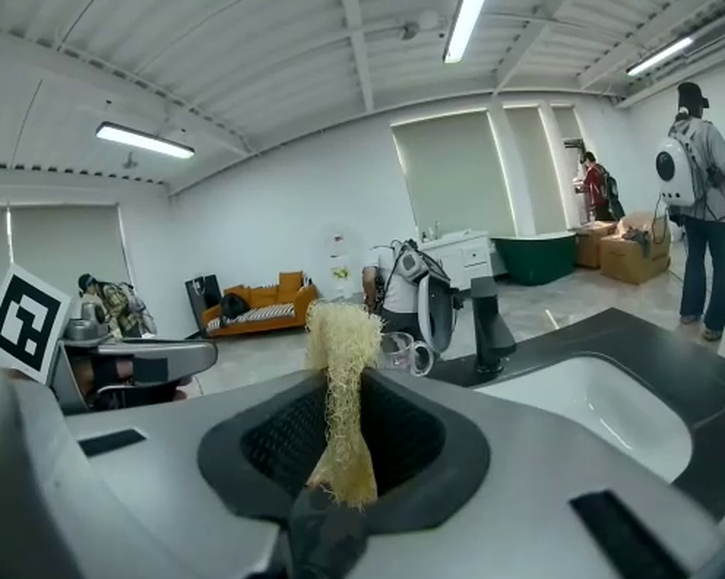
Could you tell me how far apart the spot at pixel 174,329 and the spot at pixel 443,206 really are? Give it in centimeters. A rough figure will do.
466 centimeters.
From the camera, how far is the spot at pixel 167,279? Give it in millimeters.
2977 millimeters.
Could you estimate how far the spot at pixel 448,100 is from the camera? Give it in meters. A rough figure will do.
2.42 meters.
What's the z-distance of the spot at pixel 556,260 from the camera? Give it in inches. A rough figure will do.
88 inches.
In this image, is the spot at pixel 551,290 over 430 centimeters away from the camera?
Nope.
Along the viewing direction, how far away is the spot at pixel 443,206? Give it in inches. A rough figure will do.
111 inches.
